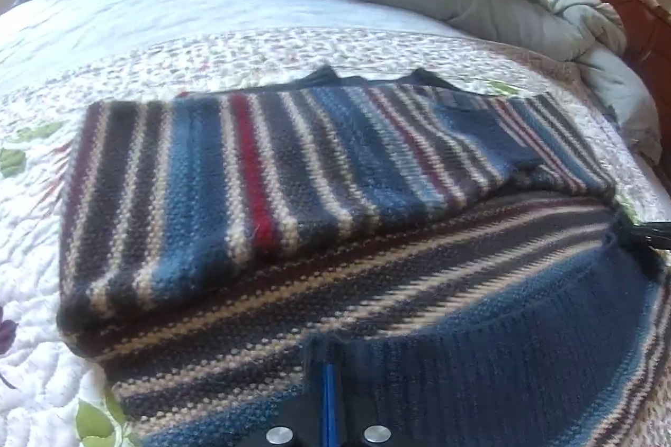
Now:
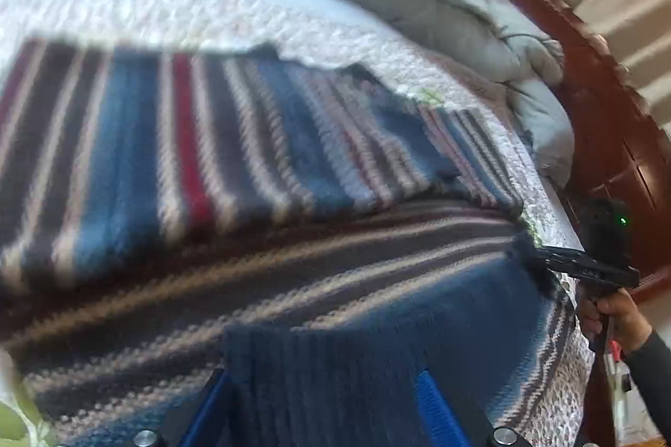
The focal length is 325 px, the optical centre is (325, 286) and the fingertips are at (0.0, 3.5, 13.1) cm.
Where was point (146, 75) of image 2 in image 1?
[208, 119]
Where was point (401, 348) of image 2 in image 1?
[486, 352]
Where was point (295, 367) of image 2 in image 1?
[365, 375]
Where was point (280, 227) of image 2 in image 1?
[348, 241]
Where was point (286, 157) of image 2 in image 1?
[351, 173]
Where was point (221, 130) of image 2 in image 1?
[284, 157]
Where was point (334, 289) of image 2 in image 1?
[411, 296]
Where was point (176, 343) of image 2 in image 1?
[250, 355]
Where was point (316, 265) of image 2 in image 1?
[391, 274]
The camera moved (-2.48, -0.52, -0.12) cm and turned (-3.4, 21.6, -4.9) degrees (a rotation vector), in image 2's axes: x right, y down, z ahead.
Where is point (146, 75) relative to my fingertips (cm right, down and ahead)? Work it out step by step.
Match in image 1: (208, 119)
Lens distortion: too large to triangulate
Estimated depth ≈ 14.3 cm
Right of the camera ≈ -10.7 cm
Down from the camera ≈ -12.8 cm
Offset = (right, down, depth) − fingertips = (-10.7, -12.8, 14.3) − (0.0, 3.5, 13.1) = (-10.7, -16.3, 1.2) cm
If I closed now, would that point be between the fingertips? no
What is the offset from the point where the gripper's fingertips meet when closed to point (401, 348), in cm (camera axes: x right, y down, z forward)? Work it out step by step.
Match in image 1: (486, 352)
Lens distortion: too large to triangulate
Estimated depth ≈ 18.0 cm
Right of the camera ≈ 4.4 cm
Down from the camera ≈ 3.5 cm
Offset = (right, down, depth) − fingertips = (4.4, 3.5, 18.0) − (0.0, 3.5, 13.1) = (4.4, 0.0, 4.9) cm
If I closed now, would that point be between the fingertips? no
